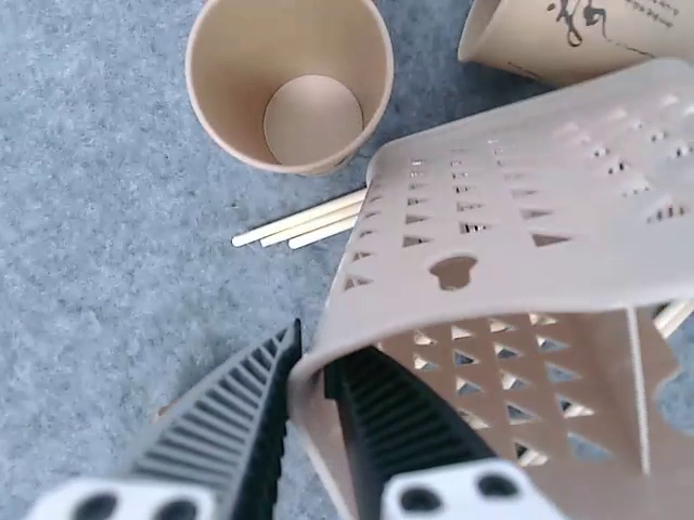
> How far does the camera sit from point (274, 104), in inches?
That's 10.4 inches.
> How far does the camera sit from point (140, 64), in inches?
That's 10.6 inches.
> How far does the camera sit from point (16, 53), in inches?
That's 10.9 inches.
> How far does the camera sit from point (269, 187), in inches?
That's 10.5 inches.
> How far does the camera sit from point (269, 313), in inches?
That's 10.6 inches.
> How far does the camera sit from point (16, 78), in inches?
That's 10.9 inches.
